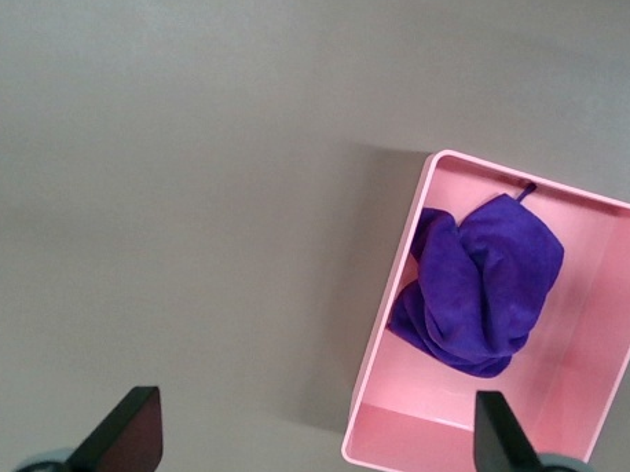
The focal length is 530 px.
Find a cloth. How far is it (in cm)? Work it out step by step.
Position in the image: (479, 288)
Edges: (437, 358), (512, 196)
Apparent size = sqrt((512 - 437)**2 + (358 - 196)**2) = 179 px
Real size ~ 19.2 cm
Distance from the camera = focal length * real size / apparent size = 530 * 19.2 / 179 = 56.8 cm
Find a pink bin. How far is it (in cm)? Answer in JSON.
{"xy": [610, 343], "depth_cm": 54.1}
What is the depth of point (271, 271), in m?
0.590
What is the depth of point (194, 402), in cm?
61.9
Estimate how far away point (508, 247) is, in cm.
56.7
